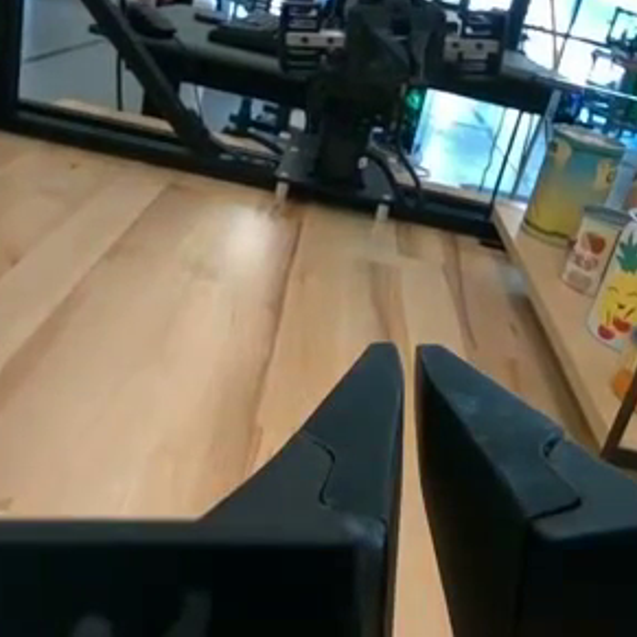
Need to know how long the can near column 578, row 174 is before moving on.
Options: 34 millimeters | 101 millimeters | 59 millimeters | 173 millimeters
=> 101 millimeters
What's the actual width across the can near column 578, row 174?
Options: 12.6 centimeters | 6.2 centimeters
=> 6.2 centimeters
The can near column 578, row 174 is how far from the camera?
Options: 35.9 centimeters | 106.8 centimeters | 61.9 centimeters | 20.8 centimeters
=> 61.9 centimeters
